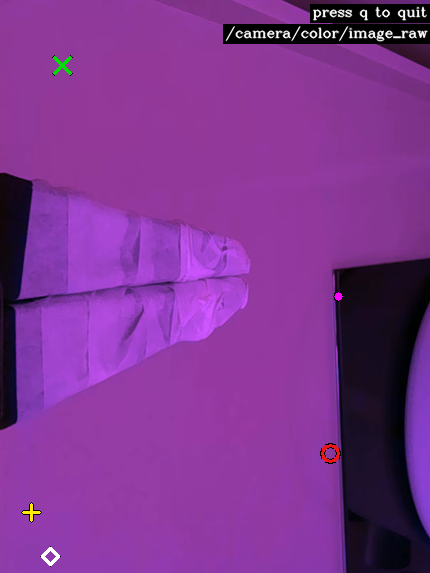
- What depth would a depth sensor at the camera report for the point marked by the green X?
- About 23.4 cm.
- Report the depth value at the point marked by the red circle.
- About 41.6 cm.
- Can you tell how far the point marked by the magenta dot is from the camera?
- About 40.3 cm.
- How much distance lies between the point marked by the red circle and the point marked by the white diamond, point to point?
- About 23.9 cm.
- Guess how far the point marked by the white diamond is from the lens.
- About 26.3 cm.
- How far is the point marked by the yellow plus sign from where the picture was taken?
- About 25.2 cm.
